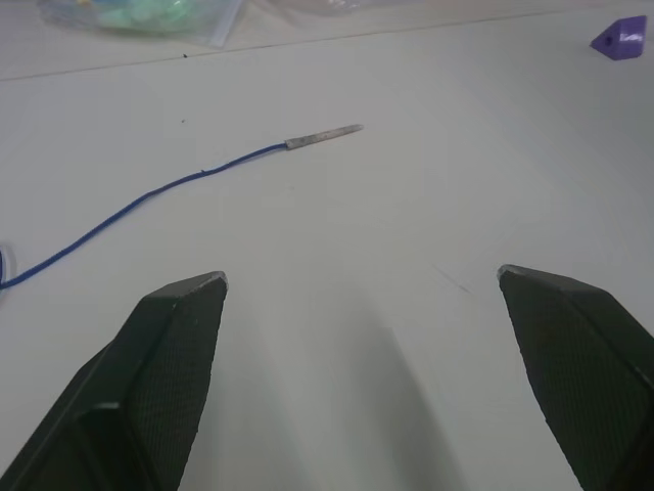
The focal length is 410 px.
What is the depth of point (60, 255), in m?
0.191
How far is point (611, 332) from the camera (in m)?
0.064
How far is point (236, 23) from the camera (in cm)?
39.2
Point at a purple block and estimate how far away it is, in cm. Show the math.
Position in the image: (620, 40)
Endpoints: (616, 20), (621, 59)
Span in the image = √((621 - 616)² + (59 - 20)²) = 39 px
Physical span ≈ 3.2 cm
Distance from the camera = focal length × physical span / span in the image = 410 × 3.2 / 39 = 33.6 cm
